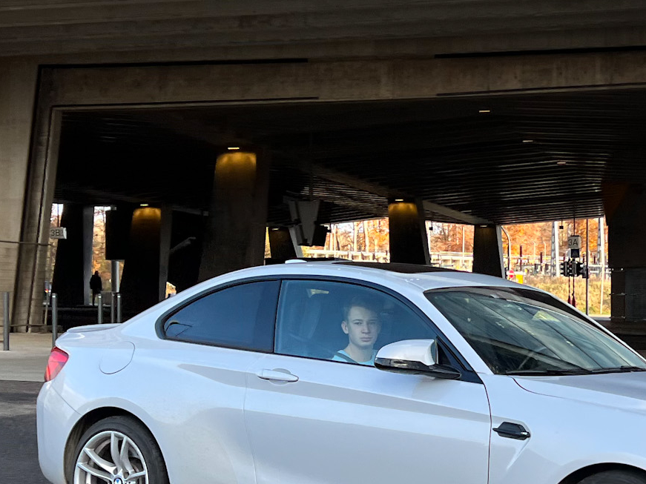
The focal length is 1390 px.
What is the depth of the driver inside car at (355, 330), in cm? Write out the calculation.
Opposite edges: (366, 305), (351, 362)
Real span ~ 26.1 cm
Apparent span = sqrt((366 - 351)**2 + (362 - 305)**2) = 59 px
Distance from the camera = focal length * real span / apparent span = 1390 * 26.1 / 59 = 614.9 cm
